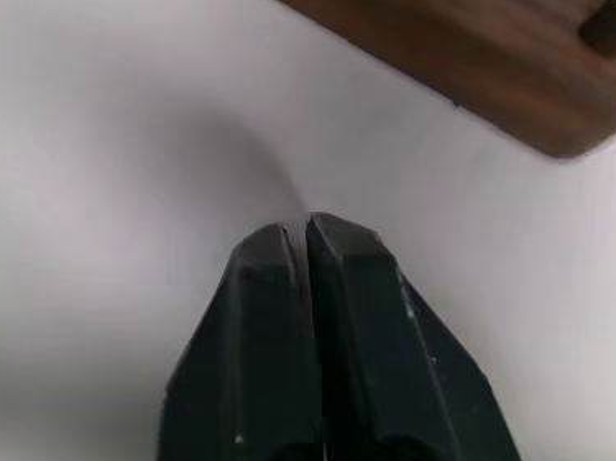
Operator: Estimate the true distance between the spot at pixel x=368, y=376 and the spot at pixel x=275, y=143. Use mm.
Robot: 54mm
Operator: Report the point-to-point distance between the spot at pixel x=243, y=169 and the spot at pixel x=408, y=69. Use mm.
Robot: 36mm
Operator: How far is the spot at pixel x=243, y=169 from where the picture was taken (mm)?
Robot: 105mm
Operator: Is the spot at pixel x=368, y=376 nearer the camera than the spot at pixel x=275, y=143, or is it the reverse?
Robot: the spot at pixel x=368, y=376
